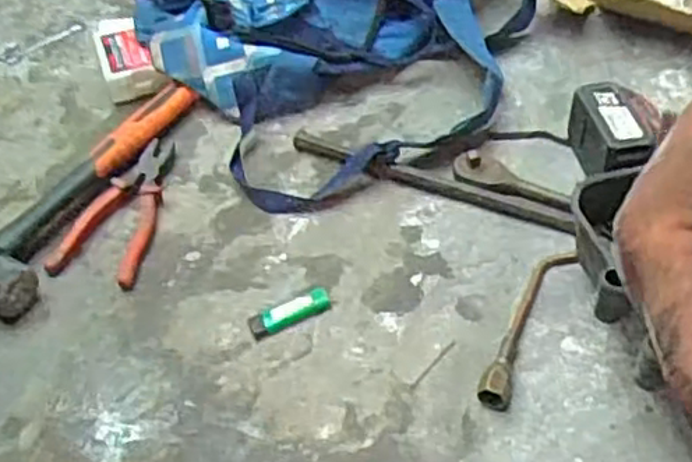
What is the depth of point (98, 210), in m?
0.936
